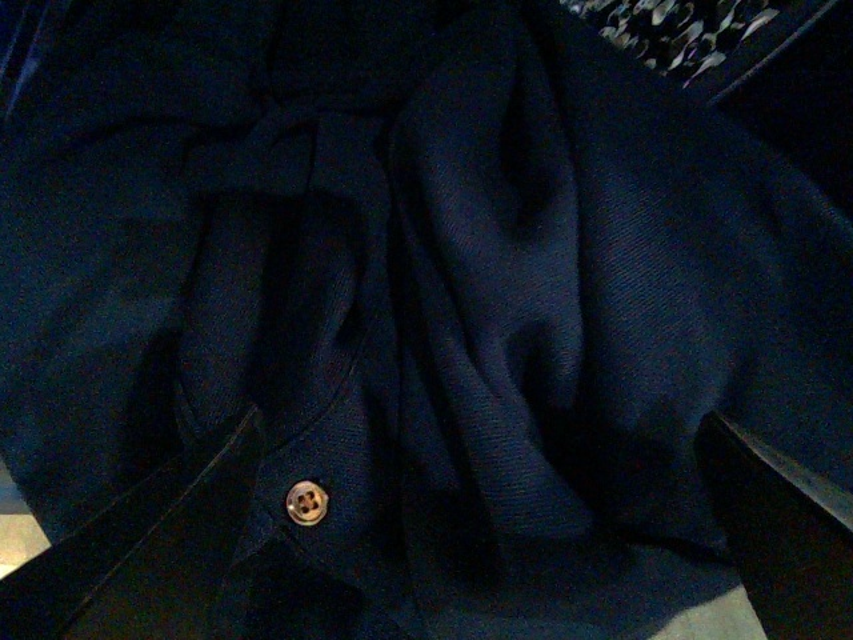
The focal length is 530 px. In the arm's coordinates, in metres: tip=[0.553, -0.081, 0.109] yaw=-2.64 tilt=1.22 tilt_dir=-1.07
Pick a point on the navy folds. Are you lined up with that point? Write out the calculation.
Navy folds: at (533, 295)
Spot straight below the gripper: (477, 439)
Gap right in the picture: about 0.012 m
Gap up in the picture: about 0.026 m
Picture right, in the arm's axes = (cos(yaw), sin(yaw)) = (cos(-2.64), sin(-2.64)) = (-0.877, -0.481)
Picture up, in the arm's axes = (-sin(yaw), cos(yaw)) = (0.481, -0.877)
Move = gap right * picture right + gap up * picture up = 0.012 * (-0.877, -0.481) + 0.026 * (0.481, -0.877) = (0.002, -0.029) m
Goal = tip + move = (0.553, -0.081) + (0.002, -0.029) = (0.555, -0.110) m
Distance to move = sqrt(0.002^2 + (-0.029)^2) = 0.029 m
Lined up (within 0.02 m)? 0.029 >= 0.02, so no
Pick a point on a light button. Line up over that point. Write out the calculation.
Light button: at (308, 502)
Spot straight below the gripper: (477, 439)
Gap right in the picture: about -0.036 m
Gap up in the picture: about -0.007 m
Picture right, in the arm's axes = (cos(yaw), sin(yaw)) = (cos(-2.64), sin(-2.64)) = (-0.877, -0.481)
Picture up, in the arm's axes = (-sin(yaw), cos(yaw)) = (0.481, -0.877)
Move = gap right * picture right + gap up * picture up = -0.036 * (-0.877, -0.481) + (-0.007) * (0.481, -0.877) = (0.028, 0.023) m
Goal = tip + move = (0.553, -0.081) + (0.028, 0.023) = (0.581, -0.058) m
Distance to move = sqrt(0.028^2 + 0.023^2) = 0.036 m
Lined up to begin with (within 0.02 m)? 0.036 >= 0.02, so no
